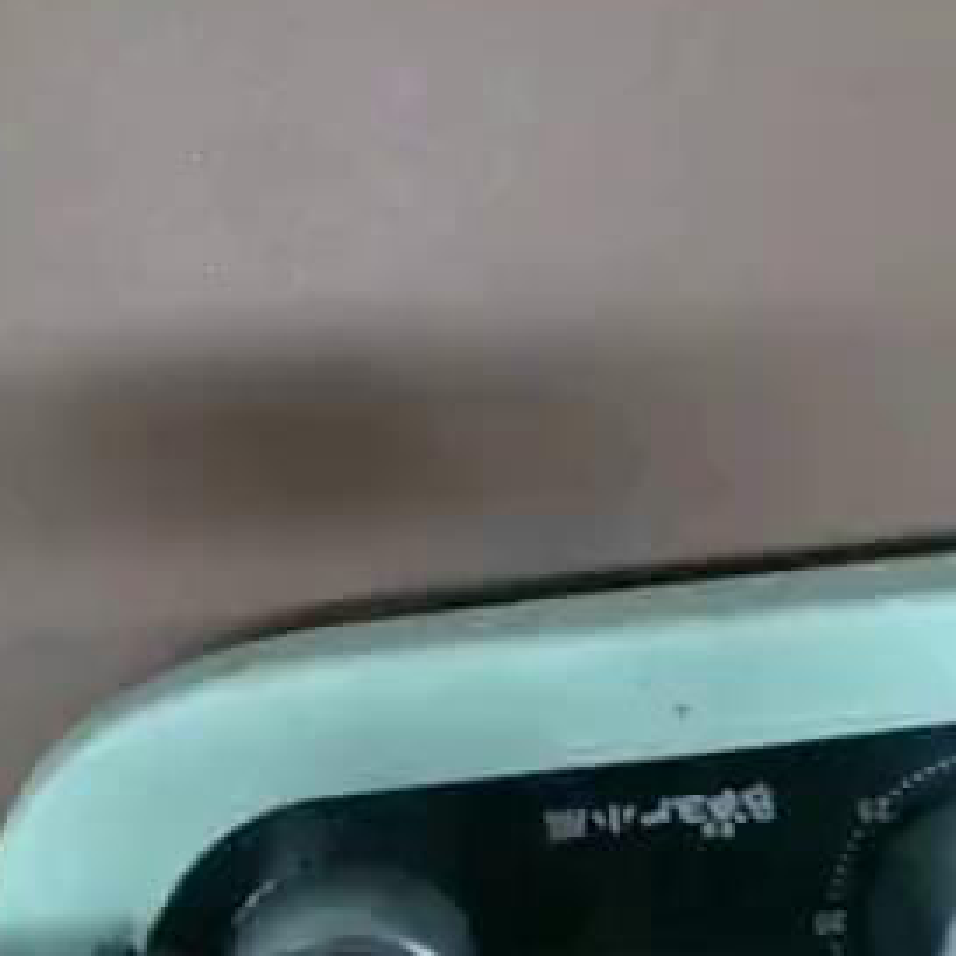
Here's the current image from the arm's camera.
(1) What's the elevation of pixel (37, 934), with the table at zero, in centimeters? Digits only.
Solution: 5.4
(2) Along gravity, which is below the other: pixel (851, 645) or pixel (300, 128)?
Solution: pixel (300, 128)
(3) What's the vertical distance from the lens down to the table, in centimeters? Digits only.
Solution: 21.4
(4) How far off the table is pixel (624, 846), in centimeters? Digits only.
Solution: 5.4
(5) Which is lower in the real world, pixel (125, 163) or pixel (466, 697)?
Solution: pixel (125, 163)
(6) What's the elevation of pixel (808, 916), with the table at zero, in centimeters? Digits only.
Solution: 5.4
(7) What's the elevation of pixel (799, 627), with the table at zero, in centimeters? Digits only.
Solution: 5.4
